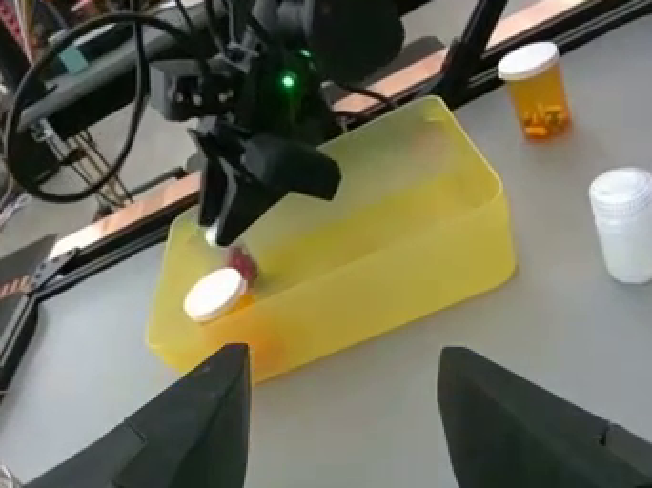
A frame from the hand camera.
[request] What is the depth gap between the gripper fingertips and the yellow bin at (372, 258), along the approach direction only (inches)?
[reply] 10.0 inches
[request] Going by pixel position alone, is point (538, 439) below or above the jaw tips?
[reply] below
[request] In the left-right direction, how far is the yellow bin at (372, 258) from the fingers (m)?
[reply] 0.038 metres right
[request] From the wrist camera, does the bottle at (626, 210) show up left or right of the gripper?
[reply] right
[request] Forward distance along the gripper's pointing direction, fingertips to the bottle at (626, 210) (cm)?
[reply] 21.7 centimetres
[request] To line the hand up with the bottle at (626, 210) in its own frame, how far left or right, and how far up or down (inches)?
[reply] 6.5 inches right; 1.1 inches down
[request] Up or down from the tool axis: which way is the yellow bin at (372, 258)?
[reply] down
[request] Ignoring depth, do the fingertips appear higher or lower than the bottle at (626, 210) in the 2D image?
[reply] lower
